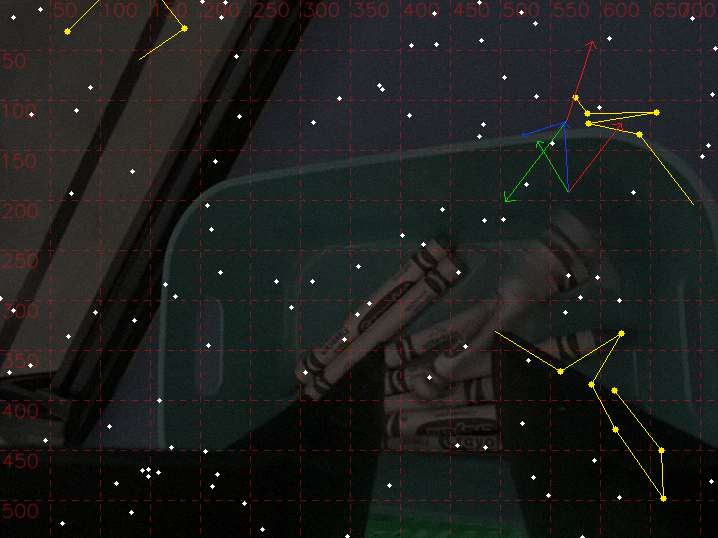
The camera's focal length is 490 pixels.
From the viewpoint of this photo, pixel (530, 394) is 8 cm away.
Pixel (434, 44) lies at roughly 20 cm from the camera.
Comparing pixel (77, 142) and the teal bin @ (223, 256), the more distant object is pixel (77, 142).
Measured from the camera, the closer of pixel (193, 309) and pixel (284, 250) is pixel (193, 309).
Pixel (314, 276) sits 20 cm from the camera.
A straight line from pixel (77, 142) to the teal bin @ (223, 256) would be 163 cm long.
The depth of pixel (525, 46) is 18 cm.
